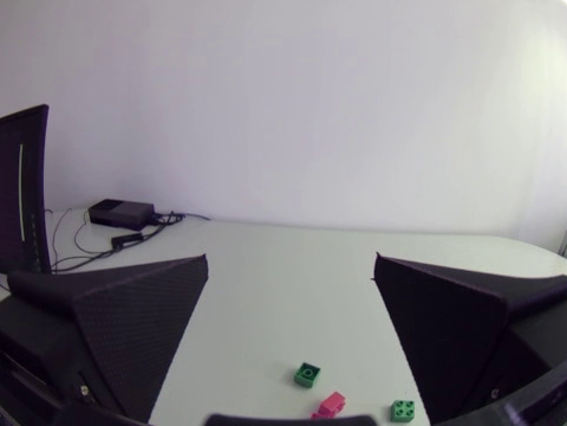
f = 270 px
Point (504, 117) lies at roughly 68 centimetres from the camera.
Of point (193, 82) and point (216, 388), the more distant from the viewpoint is point (193, 82).
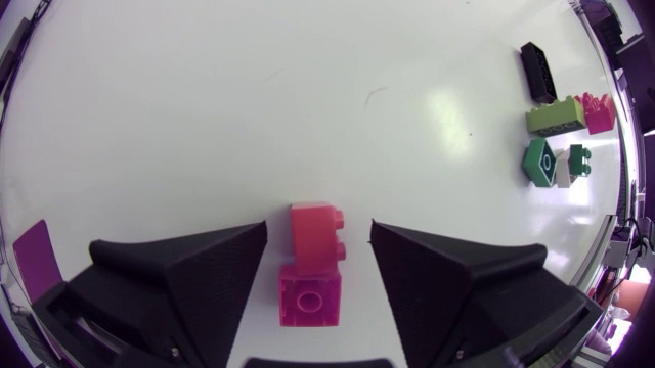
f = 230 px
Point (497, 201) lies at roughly 14 centimetres from the camera.
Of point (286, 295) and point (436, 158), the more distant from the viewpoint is point (436, 158).
